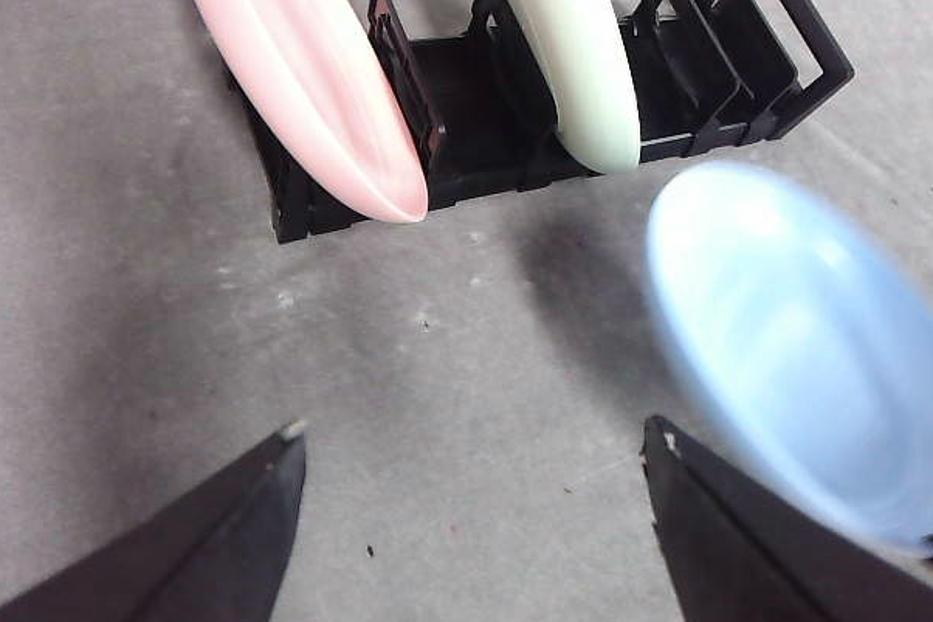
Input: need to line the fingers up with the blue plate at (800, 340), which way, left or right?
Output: right
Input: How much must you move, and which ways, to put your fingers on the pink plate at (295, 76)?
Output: 6.8 cm left, then 4.7 cm up, then 16.6 cm forward
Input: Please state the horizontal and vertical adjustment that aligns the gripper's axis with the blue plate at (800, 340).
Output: 17.5 cm right, then 9.8 cm down
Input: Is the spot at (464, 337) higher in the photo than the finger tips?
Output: yes
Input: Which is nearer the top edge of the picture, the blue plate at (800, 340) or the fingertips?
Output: the blue plate at (800, 340)
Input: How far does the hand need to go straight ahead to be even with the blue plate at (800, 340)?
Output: about 24.2 cm
